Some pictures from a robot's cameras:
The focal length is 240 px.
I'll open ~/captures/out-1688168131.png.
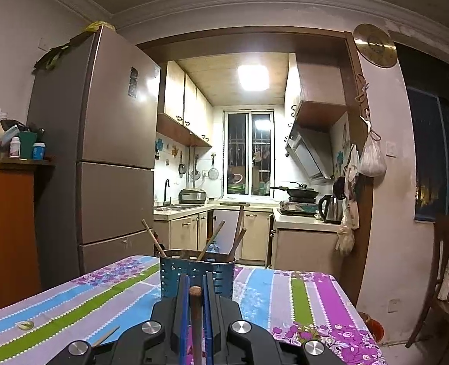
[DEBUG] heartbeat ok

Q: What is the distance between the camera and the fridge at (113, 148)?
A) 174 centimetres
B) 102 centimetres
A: B) 102 centimetres
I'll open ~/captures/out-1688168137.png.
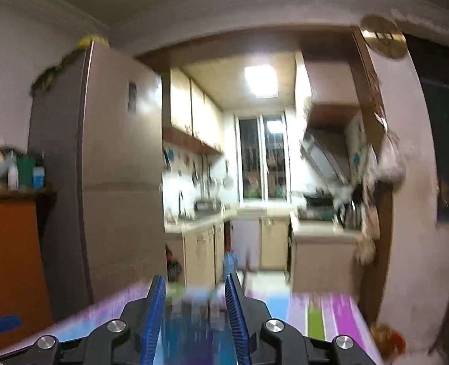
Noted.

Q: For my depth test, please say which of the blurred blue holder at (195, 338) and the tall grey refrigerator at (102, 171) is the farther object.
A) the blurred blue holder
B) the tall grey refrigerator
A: B) the tall grey refrigerator
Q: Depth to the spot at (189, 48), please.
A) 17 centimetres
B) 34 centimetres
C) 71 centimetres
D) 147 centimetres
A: D) 147 centimetres
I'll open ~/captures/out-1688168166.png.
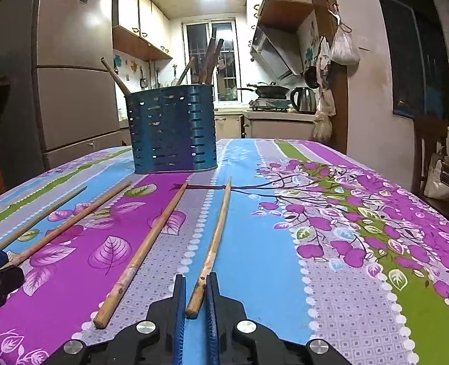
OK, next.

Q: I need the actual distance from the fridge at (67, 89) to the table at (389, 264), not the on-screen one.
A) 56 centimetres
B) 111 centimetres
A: B) 111 centimetres
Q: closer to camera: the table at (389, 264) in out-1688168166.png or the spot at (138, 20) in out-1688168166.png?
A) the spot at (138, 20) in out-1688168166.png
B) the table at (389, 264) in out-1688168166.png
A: B) the table at (389, 264) in out-1688168166.png
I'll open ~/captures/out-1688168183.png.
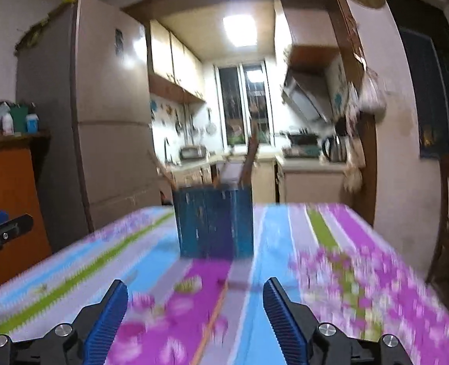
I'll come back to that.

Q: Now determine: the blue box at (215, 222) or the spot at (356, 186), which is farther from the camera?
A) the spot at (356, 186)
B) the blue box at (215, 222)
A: A) the spot at (356, 186)
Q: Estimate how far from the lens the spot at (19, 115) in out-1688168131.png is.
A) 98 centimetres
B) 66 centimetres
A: A) 98 centimetres
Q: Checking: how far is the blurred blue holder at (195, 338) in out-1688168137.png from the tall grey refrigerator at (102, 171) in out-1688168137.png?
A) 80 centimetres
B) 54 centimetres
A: A) 80 centimetres
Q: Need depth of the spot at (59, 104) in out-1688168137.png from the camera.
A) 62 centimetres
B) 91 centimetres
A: B) 91 centimetres
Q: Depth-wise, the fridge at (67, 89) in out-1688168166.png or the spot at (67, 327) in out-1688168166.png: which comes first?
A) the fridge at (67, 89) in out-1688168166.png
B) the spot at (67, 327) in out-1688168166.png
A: B) the spot at (67, 327) in out-1688168166.png
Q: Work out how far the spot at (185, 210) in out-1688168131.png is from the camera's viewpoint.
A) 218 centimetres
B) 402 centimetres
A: A) 218 centimetres
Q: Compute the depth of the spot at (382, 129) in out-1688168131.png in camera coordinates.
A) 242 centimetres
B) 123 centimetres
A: B) 123 centimetres
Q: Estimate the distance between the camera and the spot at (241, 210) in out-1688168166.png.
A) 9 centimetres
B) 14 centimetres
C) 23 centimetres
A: C) 23 centimetres
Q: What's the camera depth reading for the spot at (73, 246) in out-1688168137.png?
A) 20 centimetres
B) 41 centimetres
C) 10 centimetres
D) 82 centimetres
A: D) 82 centimetres
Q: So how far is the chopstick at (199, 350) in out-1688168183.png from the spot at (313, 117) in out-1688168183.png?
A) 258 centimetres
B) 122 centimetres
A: A) 258 centimetres
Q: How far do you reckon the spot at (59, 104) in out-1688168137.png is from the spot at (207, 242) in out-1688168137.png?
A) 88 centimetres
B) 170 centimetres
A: B) 170 centimetres
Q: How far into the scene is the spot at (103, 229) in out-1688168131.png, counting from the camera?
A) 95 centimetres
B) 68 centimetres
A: A) 95 centimetres
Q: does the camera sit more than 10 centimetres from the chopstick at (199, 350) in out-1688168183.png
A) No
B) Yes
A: B) Yes
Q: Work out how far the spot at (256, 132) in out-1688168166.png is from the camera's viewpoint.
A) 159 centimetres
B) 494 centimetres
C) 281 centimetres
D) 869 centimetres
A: A) 159 centimetres
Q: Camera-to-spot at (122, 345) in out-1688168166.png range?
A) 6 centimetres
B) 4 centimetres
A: A) 6 centimetres
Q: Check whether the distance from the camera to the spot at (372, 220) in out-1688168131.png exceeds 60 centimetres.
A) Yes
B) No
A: A) Yes
